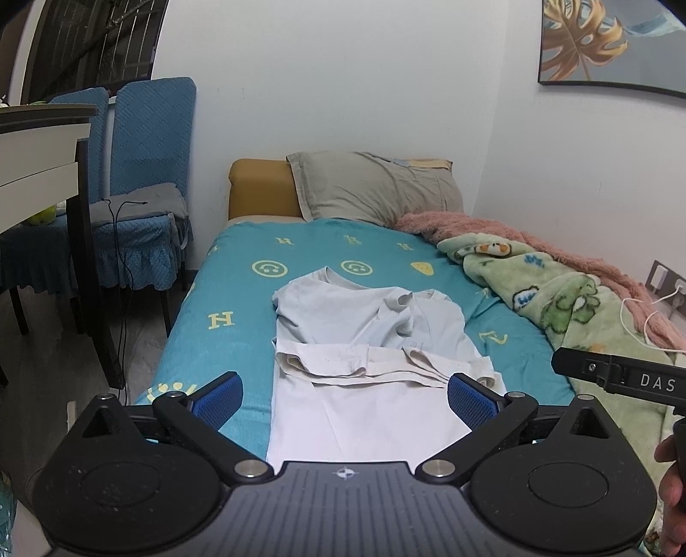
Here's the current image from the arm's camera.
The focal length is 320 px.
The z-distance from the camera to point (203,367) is 15 in.
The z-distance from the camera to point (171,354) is 16 in.
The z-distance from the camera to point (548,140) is 37 in.
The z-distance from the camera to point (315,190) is 42 in.
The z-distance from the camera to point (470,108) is 47 in.
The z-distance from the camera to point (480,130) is 49 in.
